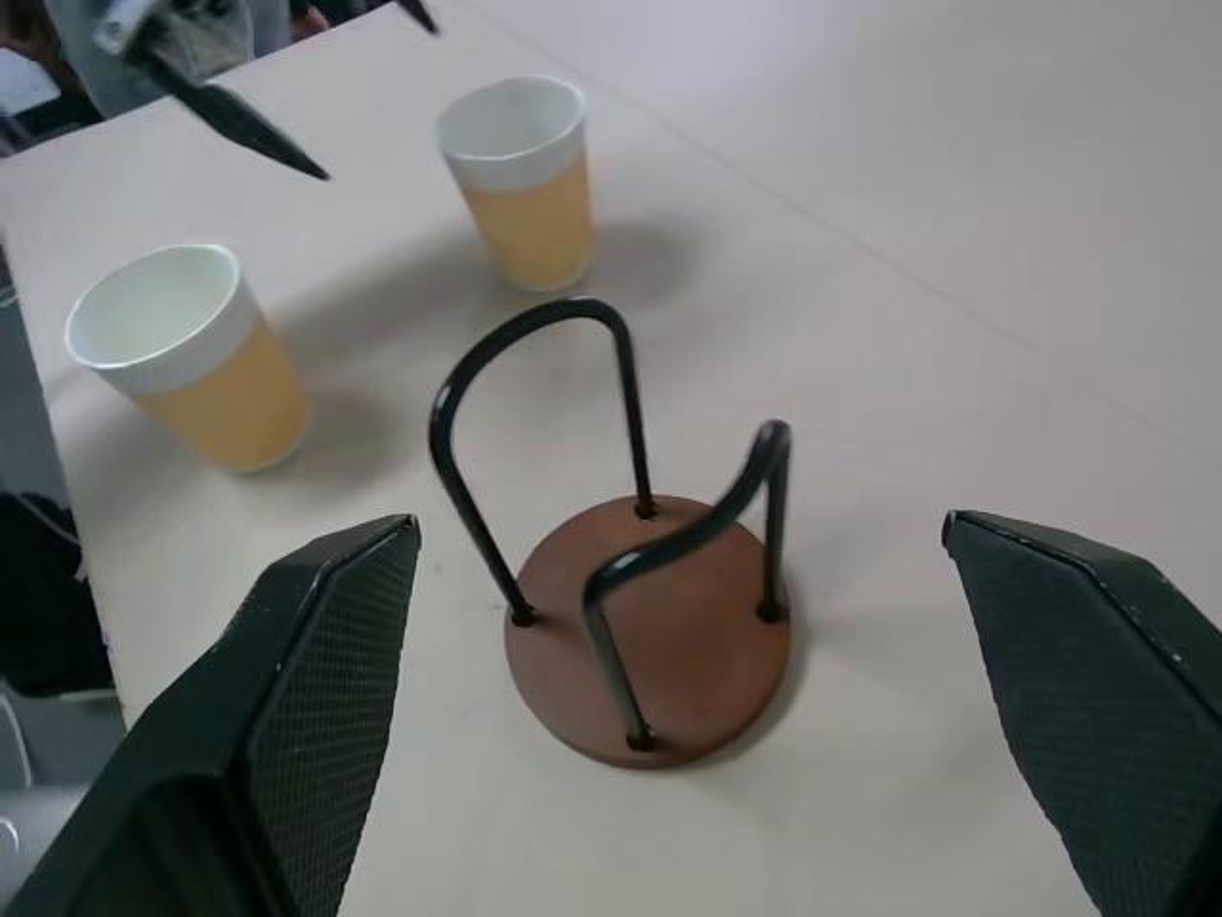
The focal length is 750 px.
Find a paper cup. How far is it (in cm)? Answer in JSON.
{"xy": [210, 335], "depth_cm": 28.8}
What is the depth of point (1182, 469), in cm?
28.0
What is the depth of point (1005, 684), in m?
0.089
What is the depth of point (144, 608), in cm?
31.2
